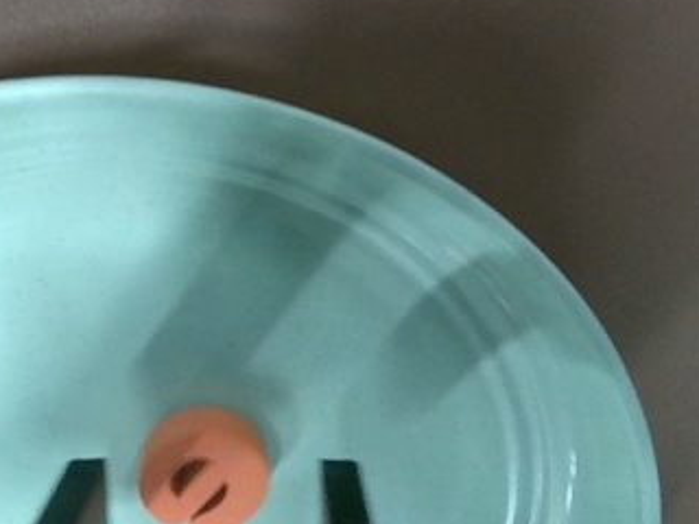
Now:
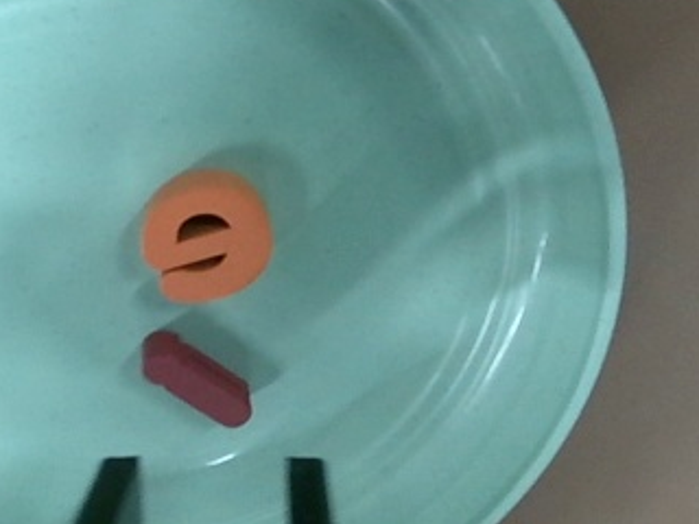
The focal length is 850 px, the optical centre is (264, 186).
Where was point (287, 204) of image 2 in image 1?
[285, 413]
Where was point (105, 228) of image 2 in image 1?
[120, 470]
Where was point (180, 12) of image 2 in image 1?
[131, 266]
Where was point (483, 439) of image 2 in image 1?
out of view
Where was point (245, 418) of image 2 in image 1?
out of view
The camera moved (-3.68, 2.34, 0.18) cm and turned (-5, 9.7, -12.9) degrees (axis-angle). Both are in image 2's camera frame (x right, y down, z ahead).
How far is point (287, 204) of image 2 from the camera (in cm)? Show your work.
Match in image 1: (285, 413)
Lens distortion: small
With the camera's turn undone = (285, 413) rotated by (5, -9.7, 12.9) degrees = (99, 321)
Shift in x = 99 - 287 = -188 px
Pixels from centre = 99 - 264 = -165 px
Depth = (focal length · move right - pixels from centre · move ahead) / shift = (850 · (-3.68) - (-165) · 0.18) / (-188) = (-3128 - (-29.7)) / (-188) = -3098.3 / (-188) = 16.5 cm
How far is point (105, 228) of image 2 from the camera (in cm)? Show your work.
Match in image 1: (120, 470)
Lens distortion: small
With the camera's turn undone = (120, 470) rotated by (5, -9.7, 12.9) degrees = (-82, 346)
Shift in x = -82 - 105 = -187 px
Pixels from centre = -82 - 264 = -346 px
Depth = (focal length · move right - pixels from centre · move ahead) / shift = (850 · (-3.68) - (-346) · 0.18) / (-187) = (-3128 - (-62.28)) / (-187) = -3065.72 / (-187) = 16.4 cm
